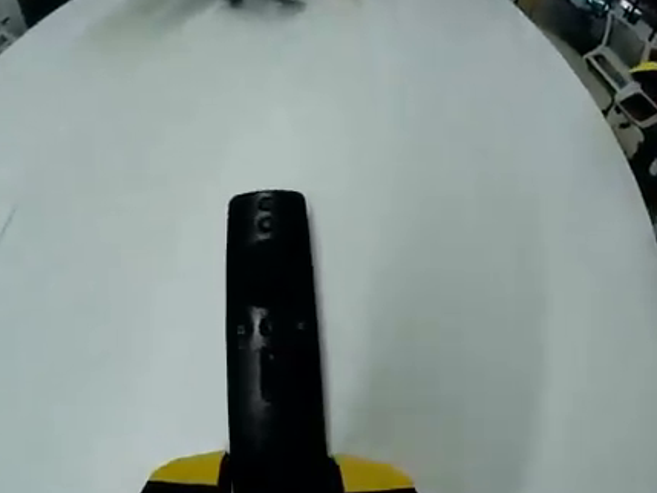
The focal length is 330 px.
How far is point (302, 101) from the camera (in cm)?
19.4
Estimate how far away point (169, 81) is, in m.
0.211
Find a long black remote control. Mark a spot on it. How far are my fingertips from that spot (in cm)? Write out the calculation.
Where the fingertips would meet: at (277, 419), depth ≈ 12.4 cm
Long black remote control: at (284, 467), depth ≈ 10.5 cm
Ahead = object depth − fingertip depth = 10.5 − 12.4 = -1.9 cm
Right of the fingertips ≈ 0.3 cm
Down from the fingertips ≈ 1.2 cm
Distance = √(ahead² + right² + down²) = √((-1.9)² + 0.3² + 1.2²) = 2.3 cm
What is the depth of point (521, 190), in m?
0.168
